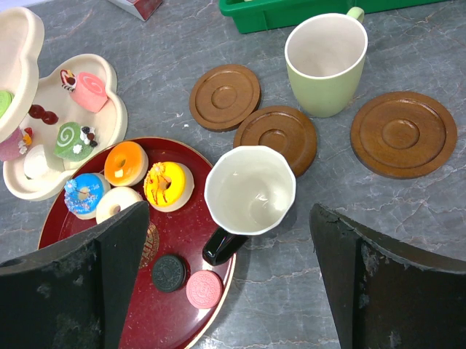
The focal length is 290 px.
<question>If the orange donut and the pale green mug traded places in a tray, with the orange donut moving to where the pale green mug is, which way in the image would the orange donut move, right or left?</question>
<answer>right</answer>
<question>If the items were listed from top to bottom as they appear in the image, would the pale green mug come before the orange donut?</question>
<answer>yes</answer>
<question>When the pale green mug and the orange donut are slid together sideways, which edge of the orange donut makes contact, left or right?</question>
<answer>right</answer>
